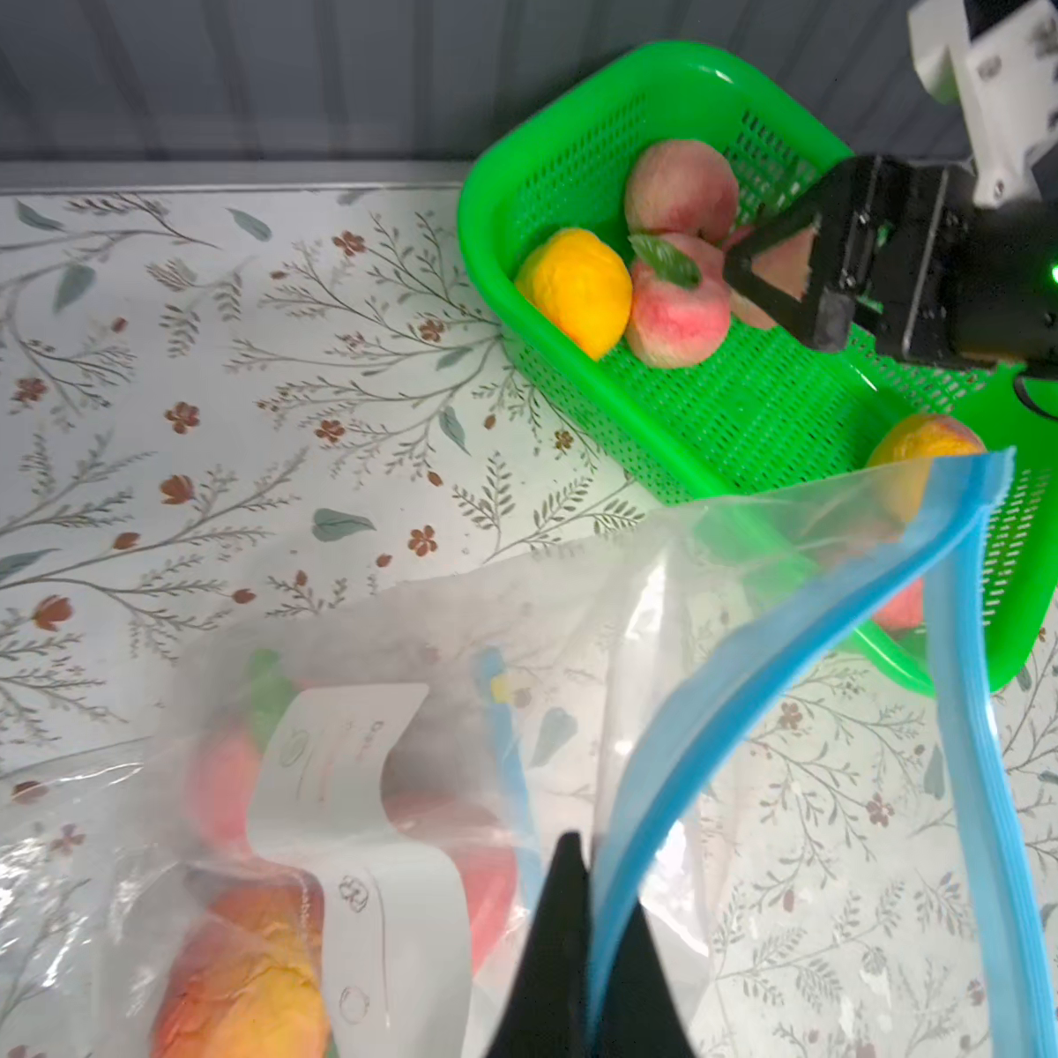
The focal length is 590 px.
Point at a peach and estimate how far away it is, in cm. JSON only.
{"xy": [680, 192], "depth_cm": 37.1}
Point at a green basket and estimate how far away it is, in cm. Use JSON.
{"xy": [774, 416], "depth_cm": 42.5}
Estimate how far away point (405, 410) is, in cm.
35.8
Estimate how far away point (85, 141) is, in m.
0.349
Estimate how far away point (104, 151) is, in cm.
35.6
